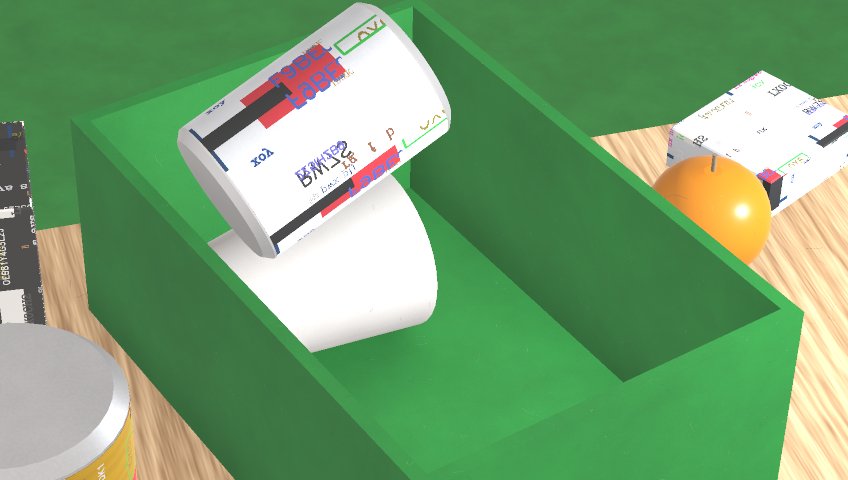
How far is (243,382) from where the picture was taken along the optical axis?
1015 millimetres

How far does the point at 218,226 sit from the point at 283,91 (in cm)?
16.3

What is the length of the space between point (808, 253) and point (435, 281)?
0.738ft

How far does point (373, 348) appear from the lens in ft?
3.73

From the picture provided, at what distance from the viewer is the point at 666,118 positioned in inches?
106.79

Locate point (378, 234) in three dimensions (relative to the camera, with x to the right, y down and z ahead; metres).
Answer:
(-0.022, -0.003, 1.087)

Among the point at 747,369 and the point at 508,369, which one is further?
the point at 508,369

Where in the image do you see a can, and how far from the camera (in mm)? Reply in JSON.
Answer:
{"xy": [315, 129], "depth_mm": 1022}

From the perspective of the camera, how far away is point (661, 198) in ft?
3.43

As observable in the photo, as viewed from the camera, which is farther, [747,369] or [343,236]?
[343,236]

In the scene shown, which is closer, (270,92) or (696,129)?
(270,92)

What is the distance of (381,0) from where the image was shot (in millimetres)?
2904

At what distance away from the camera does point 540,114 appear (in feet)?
3.61

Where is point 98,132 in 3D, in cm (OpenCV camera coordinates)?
(-15.4, -5.1, 107.8)

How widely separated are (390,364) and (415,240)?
0.237 ft

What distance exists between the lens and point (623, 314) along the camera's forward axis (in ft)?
3.60

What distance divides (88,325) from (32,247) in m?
0.19

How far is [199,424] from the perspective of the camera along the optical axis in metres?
1.08
